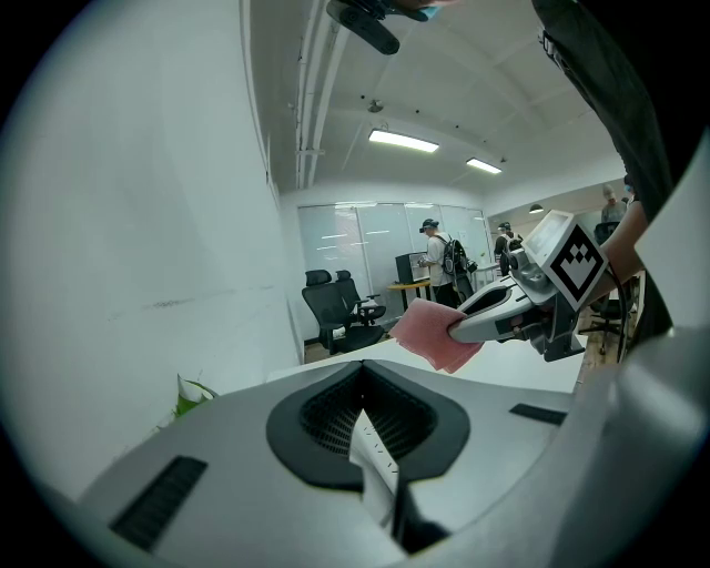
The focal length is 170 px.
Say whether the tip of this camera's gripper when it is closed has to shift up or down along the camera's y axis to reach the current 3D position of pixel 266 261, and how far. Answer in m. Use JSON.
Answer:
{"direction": "up", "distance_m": 0.200}

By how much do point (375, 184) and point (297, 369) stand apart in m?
3.488

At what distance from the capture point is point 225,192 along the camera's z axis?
0.449 metres

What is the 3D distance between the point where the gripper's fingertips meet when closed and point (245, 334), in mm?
538

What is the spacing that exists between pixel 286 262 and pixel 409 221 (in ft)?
8.490

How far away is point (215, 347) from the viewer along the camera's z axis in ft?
0.946

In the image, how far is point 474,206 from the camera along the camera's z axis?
4.160 meters

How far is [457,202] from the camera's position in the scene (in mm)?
3892

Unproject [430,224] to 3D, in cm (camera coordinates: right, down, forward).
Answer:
(92.6, -73.4, 195.1)

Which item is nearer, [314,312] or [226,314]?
[226,314]

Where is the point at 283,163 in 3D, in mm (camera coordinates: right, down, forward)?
(-1320, -2128, 2471)

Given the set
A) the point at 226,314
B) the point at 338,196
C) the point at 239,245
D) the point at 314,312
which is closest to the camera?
the point at 226,314

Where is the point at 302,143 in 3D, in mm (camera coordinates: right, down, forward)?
(-657, -1657, 1599)

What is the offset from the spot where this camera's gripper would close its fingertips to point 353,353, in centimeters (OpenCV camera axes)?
(-2.5, 23.0, 52.9)

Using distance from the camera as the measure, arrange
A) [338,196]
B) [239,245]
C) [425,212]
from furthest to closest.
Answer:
[425,212], [338,196], [239,245]

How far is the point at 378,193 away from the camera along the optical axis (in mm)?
3129

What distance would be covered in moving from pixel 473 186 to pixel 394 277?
4144mm

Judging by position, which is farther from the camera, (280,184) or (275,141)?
(280,184)

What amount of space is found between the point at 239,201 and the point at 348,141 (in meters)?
2.930

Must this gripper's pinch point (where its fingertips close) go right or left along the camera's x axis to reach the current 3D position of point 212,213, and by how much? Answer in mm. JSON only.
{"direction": "left", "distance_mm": 411}

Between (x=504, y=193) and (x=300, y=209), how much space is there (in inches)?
224.79

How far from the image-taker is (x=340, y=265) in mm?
2903

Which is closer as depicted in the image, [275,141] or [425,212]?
[275,141]

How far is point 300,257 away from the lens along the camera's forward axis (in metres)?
2.627

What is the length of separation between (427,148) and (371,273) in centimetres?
236.1

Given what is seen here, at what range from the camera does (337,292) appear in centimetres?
200.3

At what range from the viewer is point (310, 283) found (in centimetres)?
177.7
